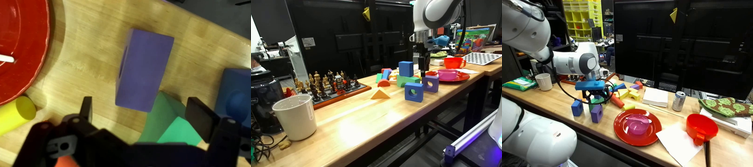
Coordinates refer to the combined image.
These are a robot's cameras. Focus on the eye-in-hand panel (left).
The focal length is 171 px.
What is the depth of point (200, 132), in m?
0.136
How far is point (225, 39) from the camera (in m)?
0.215
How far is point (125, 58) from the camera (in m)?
0.159
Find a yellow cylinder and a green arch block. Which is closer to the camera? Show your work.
Yellow cylinder: pixel (6, 118), depth: about 23.2 cm
Green arch block: pixel (161, 119), depth: about 19.6 cm
Comparison: 19.6 < 23.2
Closer to the camera: green arch block
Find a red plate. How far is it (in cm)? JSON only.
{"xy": [31, 60], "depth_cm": 22.4}
